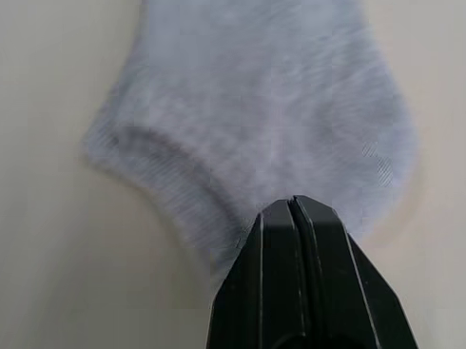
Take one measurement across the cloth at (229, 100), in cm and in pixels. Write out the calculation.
Physical span ≈ 10.2 cm
Endpoints: (86, 149), (377, 50)
Apparent span = √((377 − 86)² + (149 − 50)²) = 307 px
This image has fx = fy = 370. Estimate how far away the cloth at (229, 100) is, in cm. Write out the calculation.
Distance = focal length × physical span / apparent span = 370 × 10.2 / 307 = 12.3 cm
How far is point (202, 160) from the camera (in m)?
0.103
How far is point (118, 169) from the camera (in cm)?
11.3
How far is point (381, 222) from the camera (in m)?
0.105
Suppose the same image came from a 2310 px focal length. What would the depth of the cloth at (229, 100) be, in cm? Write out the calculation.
Distance = focal length × physical span / apparent span = 2310 × 10.2 / 307 = 76.7 cm
